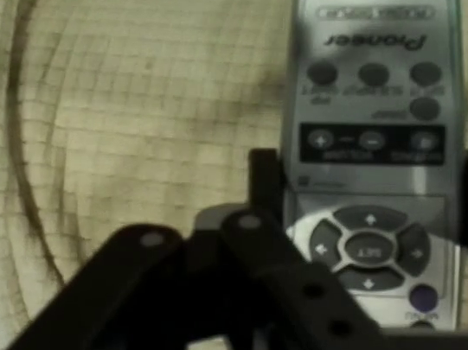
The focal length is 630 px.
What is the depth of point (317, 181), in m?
0.155
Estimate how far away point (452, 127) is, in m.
0.149
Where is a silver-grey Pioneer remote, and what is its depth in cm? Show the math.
Position in the image: (372, 114)
Edge pixels: (286, 99), (464, 103)
Span in pixels = √((464 − 286)² + (103 − 99)²) = 178 px
Physical span ≈ 4.2 cm
Depth = focal length × physical span / span in pixels = 630 × 4.2 / 178 = 14.9 cm
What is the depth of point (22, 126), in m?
0.207
